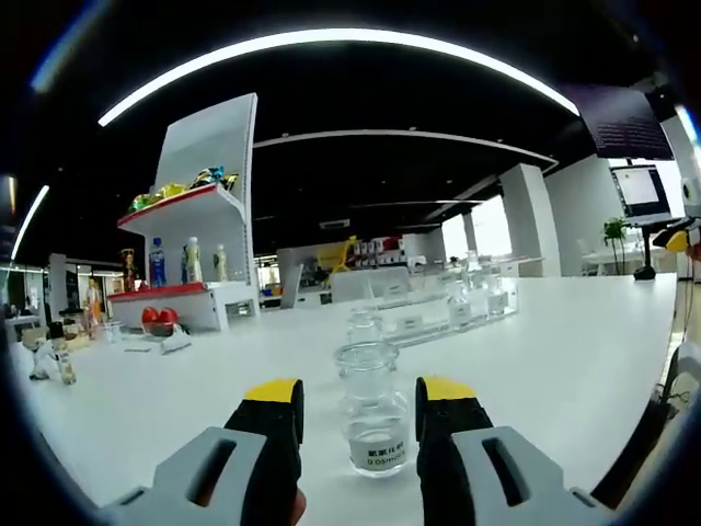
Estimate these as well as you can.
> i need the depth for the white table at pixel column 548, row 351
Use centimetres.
Roughly 21.3 cm.
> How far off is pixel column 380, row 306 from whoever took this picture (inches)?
Roughly 17.3 in.
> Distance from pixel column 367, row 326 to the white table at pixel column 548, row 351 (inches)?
Roughly 9.7 in.
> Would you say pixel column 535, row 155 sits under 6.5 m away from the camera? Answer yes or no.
Yes.
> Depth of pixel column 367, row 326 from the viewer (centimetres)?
Roughly 23.0 cm.
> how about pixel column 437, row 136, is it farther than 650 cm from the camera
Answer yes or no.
No.
